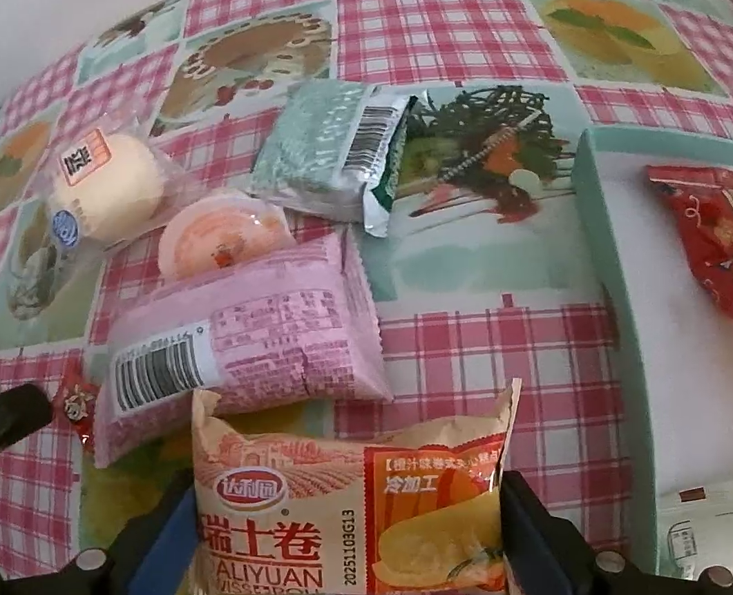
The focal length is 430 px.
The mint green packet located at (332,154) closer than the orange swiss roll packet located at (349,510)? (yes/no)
no
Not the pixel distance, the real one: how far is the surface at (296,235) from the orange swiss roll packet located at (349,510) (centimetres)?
11.6 centimetres
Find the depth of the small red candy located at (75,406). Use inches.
5.6 inches
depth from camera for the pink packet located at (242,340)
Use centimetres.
11.7 centimetres
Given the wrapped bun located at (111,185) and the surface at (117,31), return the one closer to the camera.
the wrapped bun located at (111,185)
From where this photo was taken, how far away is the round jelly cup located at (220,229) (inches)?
5.5 inches
